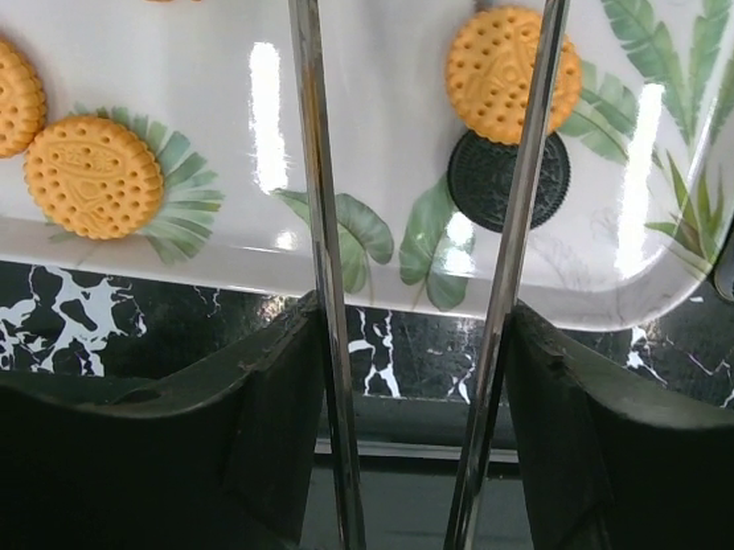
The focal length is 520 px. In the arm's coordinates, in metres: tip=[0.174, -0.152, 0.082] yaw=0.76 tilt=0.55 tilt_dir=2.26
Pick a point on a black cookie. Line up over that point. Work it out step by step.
Black cookie: at (480, 172)
Spot straight below the gripper: (412, 233)
Gap right in the image ≈ 0.025 m
Gap up in the image ≈ 0.028 m
Image right, in the arm's axes = (cos(yaw), sin(yaw)) = (cos(0.76), sin(0.76)) = (0.725, 0.689)
Image up, in the arm's axes = (-sin(yaw), cos(yaw)) = (-0.689, 0.725)
Move = gap right × image right + gap up × image up = 0.025 × (0.725, 0.689) + 0.028 × (-0.689, 0.725) = (-0.001, 0.038) m
New position = tip + move = (0.174, -0.152) + (-0.001, 0.038) = (0.173, -0.114) m
Length of the move = √((-0.001)² + 0.038²) = 0.038 m
Already lined up (within 0.02 m)? 0.038 ≥ 0.02, so no
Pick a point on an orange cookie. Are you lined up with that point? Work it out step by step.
Orange cookie: at (93, 173)
Spot straight below the gripper: (412, 233)
Gap right in the image ≈ -0.118 m
Gap up in the image ≈ 0.027 m
Image right, in the arm's axes = (cos(yaw), sin(yaw)) = (cos(0.76), sin(0.76)) = (0.725, 0.689)
Image up, in the arm's axes = (-sin(yaw), cos(yaw)) = (-0.689, 0.725)
Move = gap right × image right + gap up × image up = -0.118 × (0.725, 0.689) + 0.027 × (-0.689, 0.725) = (-0.104, -0.062) m
New position = tip + move = (0.174, -0.152) + (-0.104, -0.062) = (0.070, -0.214) m
Length of the move = √((-0.104)² + (-0.062)²) = 0.121 m
Lined up (within 0.02 m)? 0.121 ≥ 0.02, so no
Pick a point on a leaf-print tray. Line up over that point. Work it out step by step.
Leaf-print tray: at (685, 7)
Spot straight below the gripper: (412, 233)
Gap right in the image ≈ 0.101 m
Gap up in the image ≈ 0.089 m
Image right, in the arm's axes = (cos(yaw), sin(yaw)) = (cos(0.76), sin(0.76)) = (0.725, 0.689)
Image up, in the arm's axes = (-sin(yaw), cos(yaw)) = (-0.689, 0.725)
Move = gap right × image right + gap up × image up = 0.101 × (0.725, 0.689) + 0.089 × (-0.689, 0.725) = (0.012, 0.134) m
New position = tip + move = (0.174, -0.152) + (0.012, 0.134) = (0.186, -0.018) m
Length of the move = √(0.012² + 0.134²) = 0.135 m
Already lined up (within 0.02 m)? 0.135 ≥ 0.02, so no
